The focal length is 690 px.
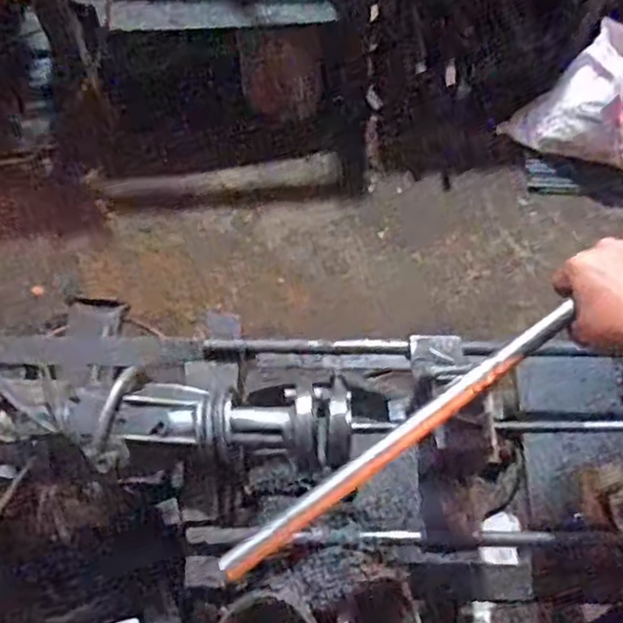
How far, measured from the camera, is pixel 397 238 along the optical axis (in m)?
1.64

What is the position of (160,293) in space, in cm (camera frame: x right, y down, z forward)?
(-33.8, -3.8, 156.6)

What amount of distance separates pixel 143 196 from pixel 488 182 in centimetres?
82.8

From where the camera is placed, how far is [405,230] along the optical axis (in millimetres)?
1652

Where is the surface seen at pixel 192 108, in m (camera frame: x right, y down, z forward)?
(-0.278, -0.471, 1.667)

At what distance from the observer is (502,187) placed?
65.91 inches

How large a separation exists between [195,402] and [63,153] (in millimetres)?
1215

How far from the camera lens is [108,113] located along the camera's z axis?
1.62m

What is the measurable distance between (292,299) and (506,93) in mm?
683

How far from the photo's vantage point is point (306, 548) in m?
0.67

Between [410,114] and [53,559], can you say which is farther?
[410,114]

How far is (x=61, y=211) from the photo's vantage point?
1660 mm

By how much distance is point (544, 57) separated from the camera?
1.59 m

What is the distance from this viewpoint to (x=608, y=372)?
799 millimetres

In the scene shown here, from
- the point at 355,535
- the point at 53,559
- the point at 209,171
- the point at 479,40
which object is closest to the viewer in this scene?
the point at 355,535

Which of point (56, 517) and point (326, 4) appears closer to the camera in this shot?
point (56, 517)

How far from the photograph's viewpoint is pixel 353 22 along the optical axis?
1.58 m

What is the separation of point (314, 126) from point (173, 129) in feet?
1.10

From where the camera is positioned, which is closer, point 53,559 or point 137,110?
point 53,559

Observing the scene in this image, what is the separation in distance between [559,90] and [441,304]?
557 millimetres

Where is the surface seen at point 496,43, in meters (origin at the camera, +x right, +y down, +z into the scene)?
(0.406, -0.583, 1.565)

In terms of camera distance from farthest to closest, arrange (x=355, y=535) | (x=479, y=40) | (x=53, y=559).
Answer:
(x=479, y=40) > (x=53, y=559) > (x=355, y=535)

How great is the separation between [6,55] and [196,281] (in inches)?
27.28
